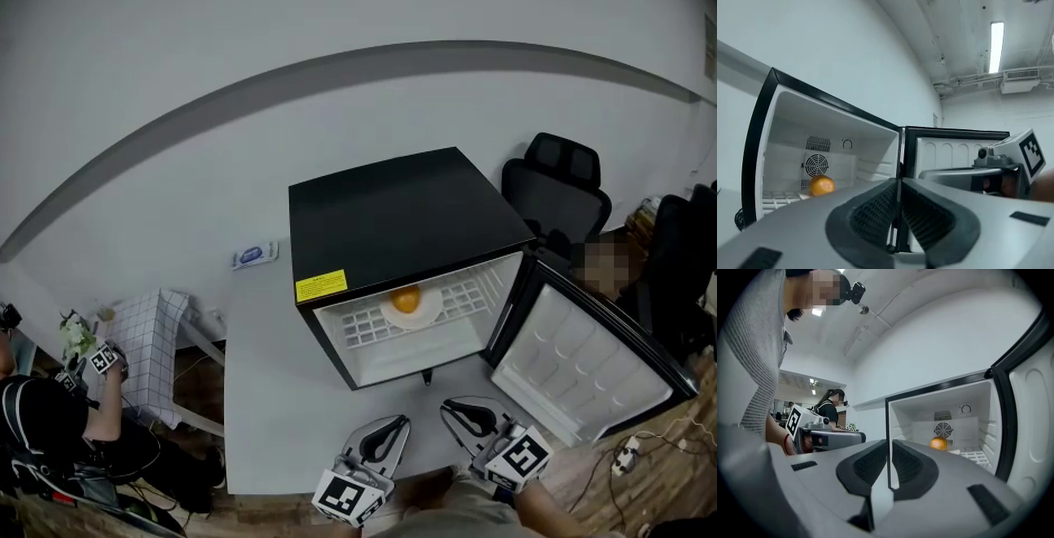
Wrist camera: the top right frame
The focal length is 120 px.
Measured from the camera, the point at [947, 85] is 294.0cm away.
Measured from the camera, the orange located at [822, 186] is 31.0cm away.
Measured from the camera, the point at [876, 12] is 120.5cm away.
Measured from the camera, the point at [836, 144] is 48.0cm away.
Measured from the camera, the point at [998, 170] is 11.4cm away.
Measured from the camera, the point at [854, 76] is 102.0cm away.
